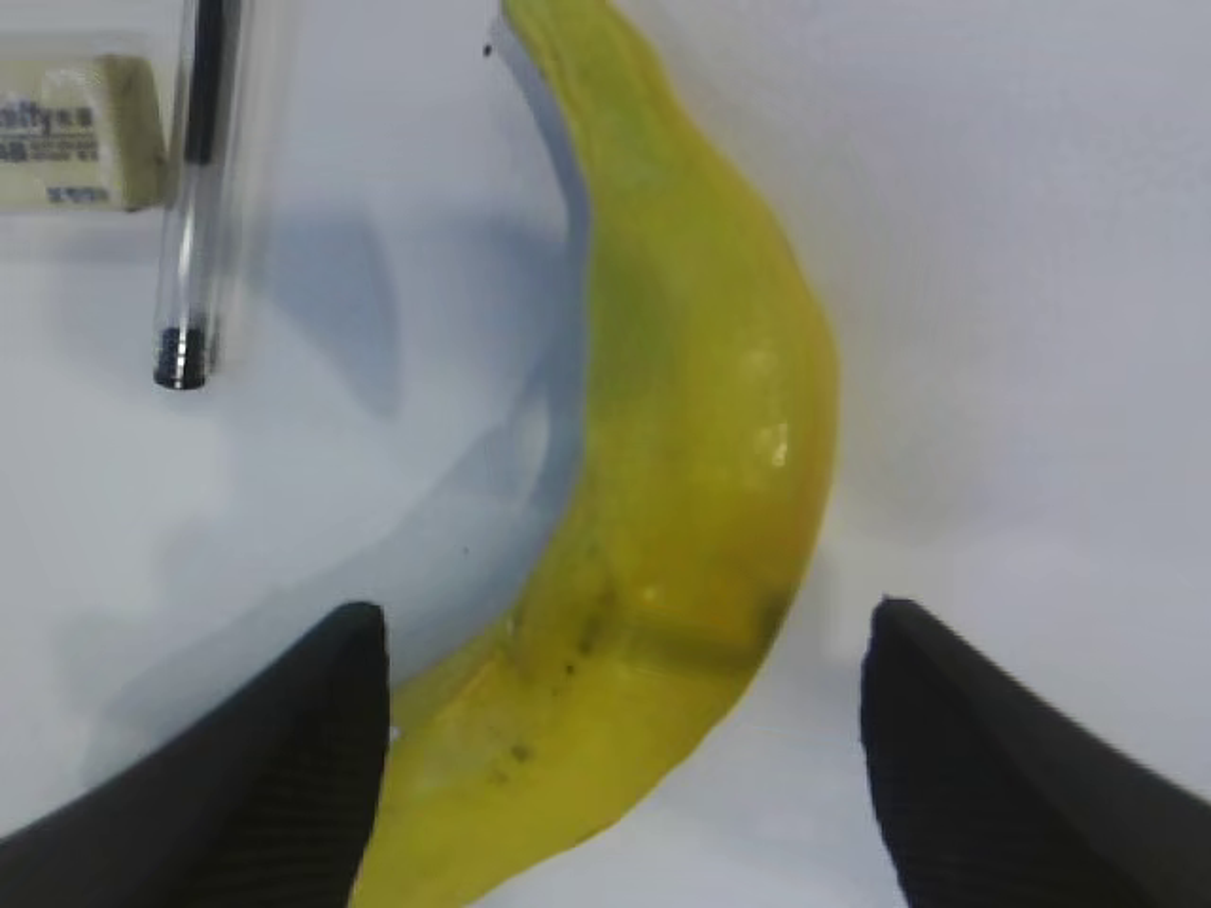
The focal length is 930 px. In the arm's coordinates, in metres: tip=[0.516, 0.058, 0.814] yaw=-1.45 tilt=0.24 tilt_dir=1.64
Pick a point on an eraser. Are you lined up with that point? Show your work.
Eraser: at (76, 129)
Going straight down, the gripper lands at: (626, 669)
Error right in the picture ≈ -0.088 m
Error up in the picture ≈ 0.063 m
Picture right, in the arm's axes = (cos(yaw), sin(yaw)) = (cos(-1.45), sin(-1.45)) = (0.121, -0.993)
Picture up, in the arm's axes = (-sin(yaw), cos(yaw)) = (0.993, 0.121)
Move = error right · picture right + error up · picture up = -0.088 · (0.121, -0.993) + 0.063 · (0.993, 0.121) = (0.052, 0.095) m
Target = tip + move = (0.516, 0.058) + (0.052, 0.095) = (0.568, 0.153) m
Length of the move = √(0.052² + 0.095²) = 0.108 m
Lined up (within 0.02 m)? 0.108 ≥ 0.02, so no
